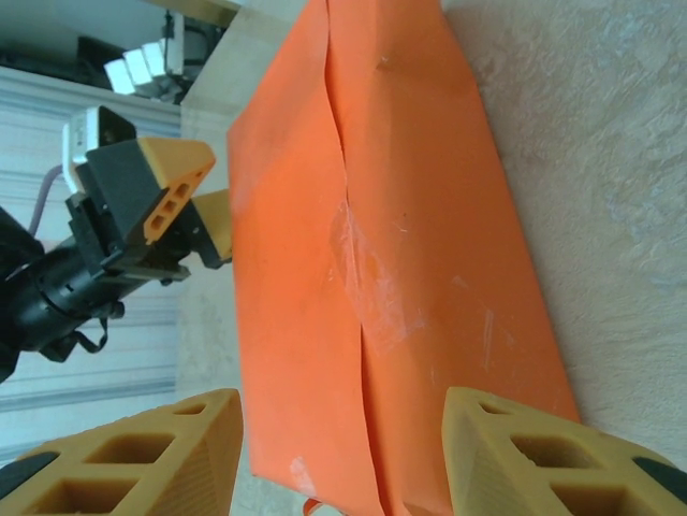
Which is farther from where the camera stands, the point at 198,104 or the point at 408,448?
the point at 198,104

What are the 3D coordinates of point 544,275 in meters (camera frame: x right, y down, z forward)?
(0.080, 0.008, 0.165)

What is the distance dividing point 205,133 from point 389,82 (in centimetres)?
49.5

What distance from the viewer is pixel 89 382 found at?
0.67 meters

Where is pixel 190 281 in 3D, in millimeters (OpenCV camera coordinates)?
(-228, 39, 638)

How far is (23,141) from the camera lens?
0.64 m

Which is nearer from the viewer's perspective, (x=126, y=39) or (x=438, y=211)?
(x=438, y=211)

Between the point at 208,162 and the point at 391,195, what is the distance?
0.15 m

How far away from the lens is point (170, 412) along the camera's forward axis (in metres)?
0.08

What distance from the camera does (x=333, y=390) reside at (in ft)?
0.53

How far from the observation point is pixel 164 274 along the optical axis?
0.29m

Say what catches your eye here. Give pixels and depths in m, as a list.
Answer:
- orange paper (397, 247): 0.143 m

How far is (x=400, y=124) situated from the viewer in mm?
156

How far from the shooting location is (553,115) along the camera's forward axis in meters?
0.16

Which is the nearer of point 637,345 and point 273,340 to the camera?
point 637,345

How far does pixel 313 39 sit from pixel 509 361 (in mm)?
160

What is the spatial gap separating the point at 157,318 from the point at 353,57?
2.197ft

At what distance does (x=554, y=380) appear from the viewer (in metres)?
0.15
